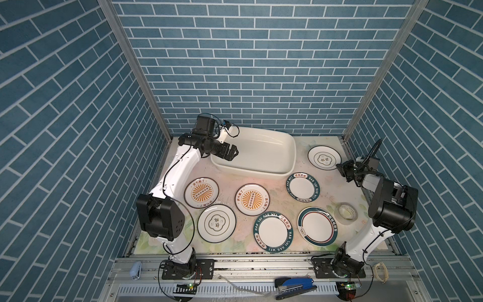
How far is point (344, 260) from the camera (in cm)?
67.3
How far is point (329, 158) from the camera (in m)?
1.05
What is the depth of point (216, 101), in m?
1.06
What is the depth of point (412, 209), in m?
0.50
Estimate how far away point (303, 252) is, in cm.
81.9
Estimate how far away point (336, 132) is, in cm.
125.5
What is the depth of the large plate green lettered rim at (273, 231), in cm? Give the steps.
Endpoints: (253, 231), (293, 231)
Real size ≈ 18.0 cm
Size in pixels = 293 − 253 = 40 px
Focal length ≈ 190 px
Distance from the camera = focal length × real size ÷ size in pixels = 190 × 18.0 ÷ 40 = 85.5 cm
